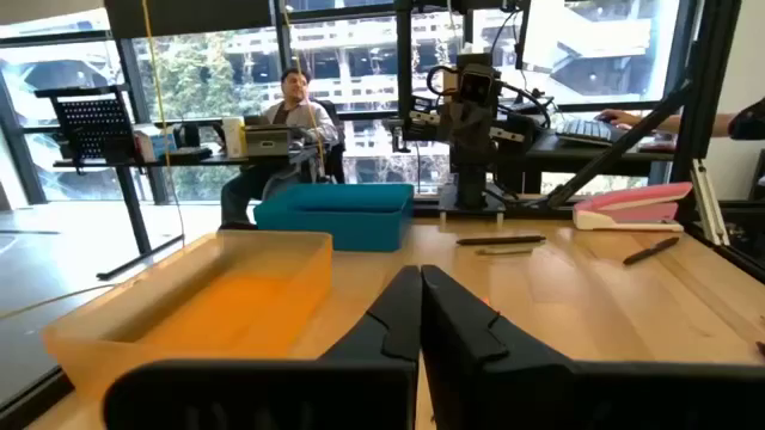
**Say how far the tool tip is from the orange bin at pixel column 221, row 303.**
The gap is 44.3 cm.

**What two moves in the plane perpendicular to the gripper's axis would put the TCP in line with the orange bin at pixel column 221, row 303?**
It's 21.8 cm to the left and 21.1 cm down.

